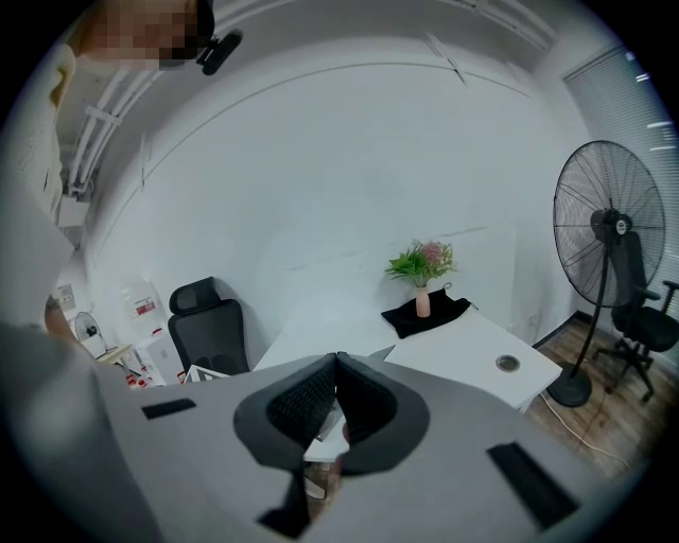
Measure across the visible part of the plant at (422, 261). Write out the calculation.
Physical size ≈ 25.2 cm
Edge pixels: (393, 277), (451, 246)
Size in the image = √((451 - 393)² + (277 - 246)²) = 66 px
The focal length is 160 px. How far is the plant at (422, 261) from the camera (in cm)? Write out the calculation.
Distance from the camera = focal length · physical size / size in the image = 160 · 25.2 / 66 = 61.1 cm
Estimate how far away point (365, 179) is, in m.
0.64
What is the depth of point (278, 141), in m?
0.62
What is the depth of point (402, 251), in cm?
68.1
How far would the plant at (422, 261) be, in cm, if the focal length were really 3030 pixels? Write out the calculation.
Distance from the camera = focal length · physical size / size in the image = 3030 · 25.2 / 66 = 1156.9 cm
